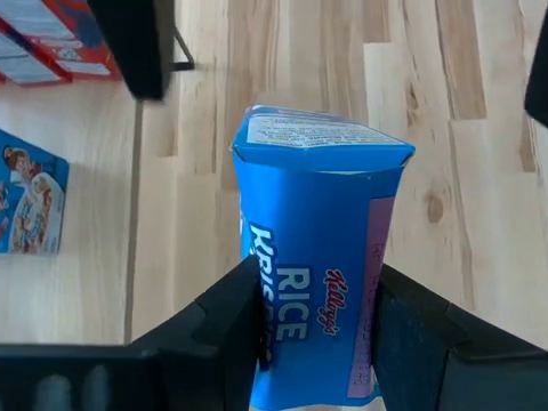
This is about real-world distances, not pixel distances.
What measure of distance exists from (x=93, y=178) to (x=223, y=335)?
0.26 meters

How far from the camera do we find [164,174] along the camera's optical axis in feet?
1.43

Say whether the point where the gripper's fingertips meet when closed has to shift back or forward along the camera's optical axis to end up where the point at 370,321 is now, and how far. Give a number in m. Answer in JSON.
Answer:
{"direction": "back", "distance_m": 0.021}

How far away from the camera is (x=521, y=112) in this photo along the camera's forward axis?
0.41 meters

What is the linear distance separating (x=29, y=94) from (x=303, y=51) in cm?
29.2

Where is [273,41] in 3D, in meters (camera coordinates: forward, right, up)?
(0.453, -0.001, 0.201)

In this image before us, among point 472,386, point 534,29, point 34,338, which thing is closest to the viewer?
point 472,386

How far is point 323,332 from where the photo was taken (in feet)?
0.28

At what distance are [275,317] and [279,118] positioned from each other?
6.0 centimetres

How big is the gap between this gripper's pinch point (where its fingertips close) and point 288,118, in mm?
47

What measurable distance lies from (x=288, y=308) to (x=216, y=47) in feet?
1.45

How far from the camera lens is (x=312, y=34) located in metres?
0.45

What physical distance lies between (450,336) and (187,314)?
46 mm

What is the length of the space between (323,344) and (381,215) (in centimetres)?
3.3

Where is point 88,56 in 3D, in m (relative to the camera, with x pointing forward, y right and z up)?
(0.261, -0.130, 0.105)

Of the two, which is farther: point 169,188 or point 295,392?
point 169,188

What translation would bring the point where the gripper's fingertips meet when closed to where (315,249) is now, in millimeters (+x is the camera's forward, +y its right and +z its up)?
(-31, -3, 11)

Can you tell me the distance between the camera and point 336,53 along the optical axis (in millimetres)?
443

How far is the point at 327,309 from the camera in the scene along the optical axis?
0.271 feet

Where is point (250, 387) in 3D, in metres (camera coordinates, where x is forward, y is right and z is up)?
(0.085, -0.005, -0.042)

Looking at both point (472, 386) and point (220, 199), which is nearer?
point (472, 386)

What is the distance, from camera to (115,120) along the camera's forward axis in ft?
0.95

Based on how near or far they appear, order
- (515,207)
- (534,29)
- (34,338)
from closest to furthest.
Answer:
(34,338), (515,207), (534,29)

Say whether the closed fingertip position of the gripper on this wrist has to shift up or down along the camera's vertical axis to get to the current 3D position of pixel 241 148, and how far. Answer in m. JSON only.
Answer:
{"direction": "up", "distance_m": 0.032}

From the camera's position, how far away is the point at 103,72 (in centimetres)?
28.2

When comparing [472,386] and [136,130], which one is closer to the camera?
[472,386]

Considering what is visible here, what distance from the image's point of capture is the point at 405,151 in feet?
0.27
